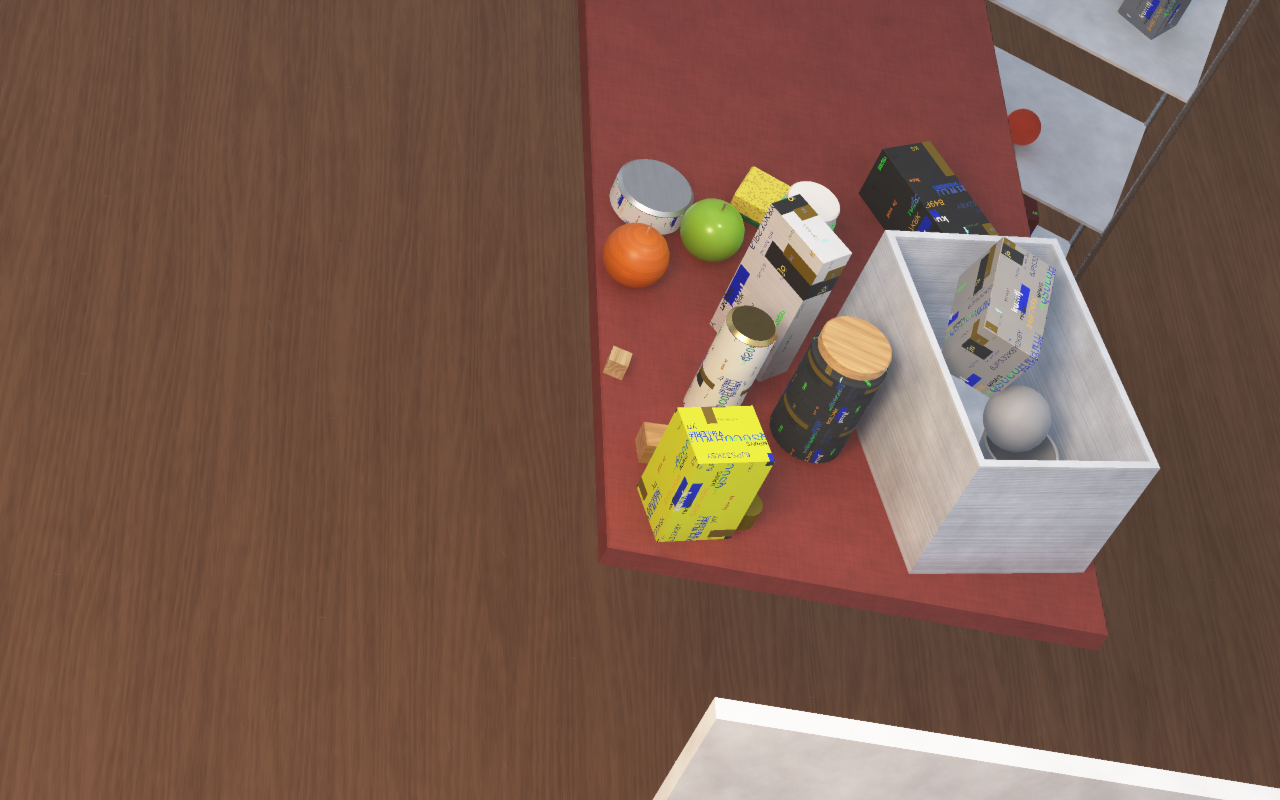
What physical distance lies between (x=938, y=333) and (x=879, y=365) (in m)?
0.254

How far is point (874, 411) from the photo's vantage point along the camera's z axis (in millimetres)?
2654

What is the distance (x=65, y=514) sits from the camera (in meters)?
3.419

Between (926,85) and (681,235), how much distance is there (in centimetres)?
49.2

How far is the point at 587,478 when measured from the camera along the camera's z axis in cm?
375.5

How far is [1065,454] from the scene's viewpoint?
2.682 meters

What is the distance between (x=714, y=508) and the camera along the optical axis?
2485 millimetres

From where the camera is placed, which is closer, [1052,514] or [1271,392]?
[1052,514]

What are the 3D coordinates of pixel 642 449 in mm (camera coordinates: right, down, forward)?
(2, 48, 2554)

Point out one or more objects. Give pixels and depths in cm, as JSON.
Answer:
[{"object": "box", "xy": [998, 317], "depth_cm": 255.3}, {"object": "can", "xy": [651, 195], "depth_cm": 276.7}]

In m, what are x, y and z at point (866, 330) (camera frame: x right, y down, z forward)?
(0.220, -0.068, 2.575)

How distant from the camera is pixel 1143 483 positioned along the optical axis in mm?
2557

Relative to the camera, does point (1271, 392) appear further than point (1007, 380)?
Yes

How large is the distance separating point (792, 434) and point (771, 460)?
0.545 feet

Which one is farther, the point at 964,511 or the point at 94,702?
the point at 94,702

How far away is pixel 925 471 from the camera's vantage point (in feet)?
8.389

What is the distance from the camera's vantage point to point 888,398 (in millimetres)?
2628

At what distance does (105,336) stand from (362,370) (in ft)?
1.189
